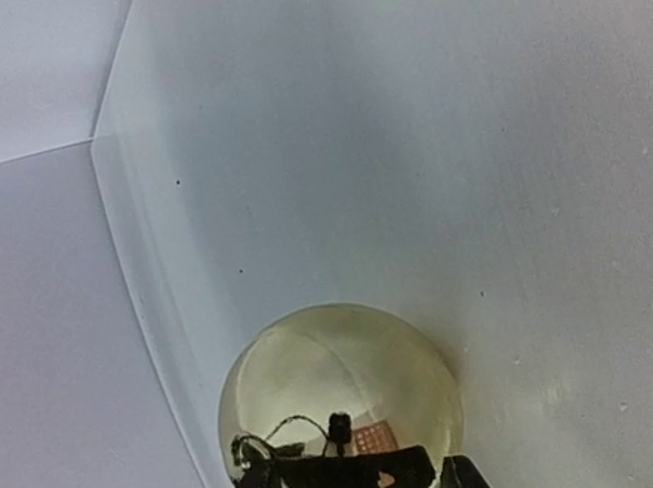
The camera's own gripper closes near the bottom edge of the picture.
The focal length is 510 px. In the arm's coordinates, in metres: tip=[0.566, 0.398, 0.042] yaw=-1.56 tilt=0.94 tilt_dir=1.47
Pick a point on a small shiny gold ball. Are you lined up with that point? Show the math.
Small shiny gold ball: pixel (341, 397)
Spot straight below the gripper: (362, 483)
Error right in the picture ≈ -0.010 m
Error up in the picture ≈ 0.015 m
Picture right, in the arm's axes = (cos(yaw), sin(yaw)) = (cos(-1.56), sin(-1.56)) = (0.011, -1.000)
Picture up, in the arm's axes = (-sin(yaw), cos(yaw)) = (1.000, 0.011)
Move = error right × picture right + error up × picture up = -0.010 × (0.011, -1.000) + 0.015 × (1.000, 0.011) = (0.015, 0.010) m
New position = tip + move = (0.566, 0.398) + (0.015, 0.010) = (0.581, 0.408) m
Length of the move = √(0.015² + 0.010²) = 0.018 m
Lined up (within 0.02 m)? 0.018 < 0.02, so yes
